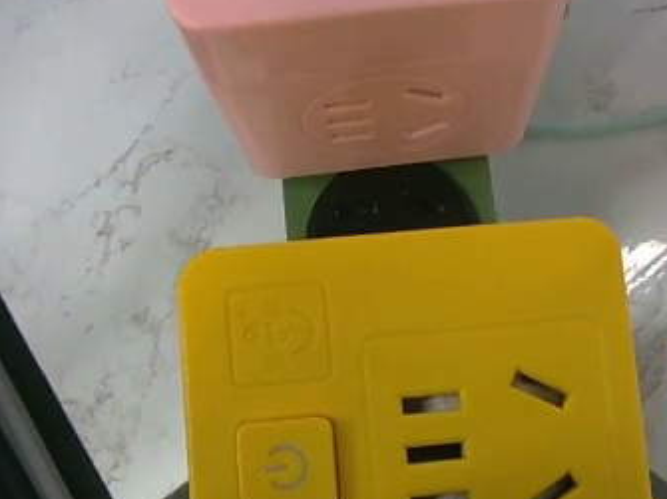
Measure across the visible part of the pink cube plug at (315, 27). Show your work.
Actual size: about 5.5 cm
Opposite edges: (178, 27), (558, 27)
Size in pixels = 558 - 178 = 380 px
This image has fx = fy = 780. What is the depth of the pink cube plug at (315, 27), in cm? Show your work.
Distance from the camera = focal length * actual size / size in pixels = 780 * 5.5 / 380 = 11.3 cm
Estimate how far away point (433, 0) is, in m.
0.108
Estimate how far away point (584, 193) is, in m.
0.207
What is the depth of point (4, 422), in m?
0.298
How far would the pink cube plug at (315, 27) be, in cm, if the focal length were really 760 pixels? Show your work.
Distance from the camera = focal length * actual size / size in pixels = 760 * 5.5 / 380 = 11.0 cm
